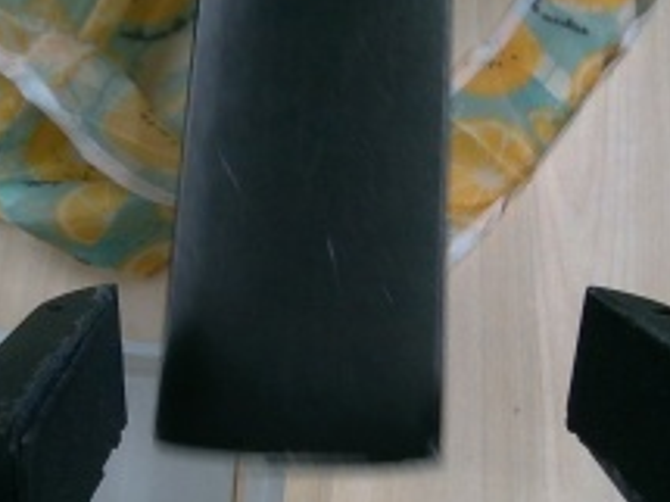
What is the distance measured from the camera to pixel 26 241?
25.6cm

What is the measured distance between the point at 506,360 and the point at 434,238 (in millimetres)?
140

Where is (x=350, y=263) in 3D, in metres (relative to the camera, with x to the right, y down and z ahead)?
(0.003, 0.002, 0.120)

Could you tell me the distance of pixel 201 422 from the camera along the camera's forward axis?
0.117 m

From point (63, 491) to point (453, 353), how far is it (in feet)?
0.628

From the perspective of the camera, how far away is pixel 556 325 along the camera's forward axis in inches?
10.01

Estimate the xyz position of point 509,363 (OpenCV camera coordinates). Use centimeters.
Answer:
(6.3, 4.1, 25.0)

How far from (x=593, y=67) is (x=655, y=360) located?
0.749ft

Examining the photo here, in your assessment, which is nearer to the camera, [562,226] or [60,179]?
[60,179]

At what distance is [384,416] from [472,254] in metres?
0.154

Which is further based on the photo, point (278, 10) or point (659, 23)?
point (659, 23)

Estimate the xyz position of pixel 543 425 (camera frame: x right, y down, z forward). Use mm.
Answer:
(74, 63, 243)

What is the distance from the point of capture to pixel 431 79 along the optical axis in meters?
0.128

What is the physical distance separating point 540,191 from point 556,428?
0.295ft

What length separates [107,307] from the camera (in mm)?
91

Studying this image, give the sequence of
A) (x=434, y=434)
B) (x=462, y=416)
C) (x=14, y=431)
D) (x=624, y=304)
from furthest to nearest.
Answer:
1. (x=462, y=416)
2. (x=434, y=434)
3. (x=624, y=304)
4. (x=14, y=431)

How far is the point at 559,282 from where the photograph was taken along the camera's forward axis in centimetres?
25.9

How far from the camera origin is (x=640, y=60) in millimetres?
288

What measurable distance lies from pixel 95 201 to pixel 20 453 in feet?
0.531

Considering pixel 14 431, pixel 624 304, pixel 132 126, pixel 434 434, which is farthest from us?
pixel 132 126

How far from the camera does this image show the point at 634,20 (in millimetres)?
292

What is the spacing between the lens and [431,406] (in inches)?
4.65

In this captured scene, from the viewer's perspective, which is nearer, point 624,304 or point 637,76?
point 624,304
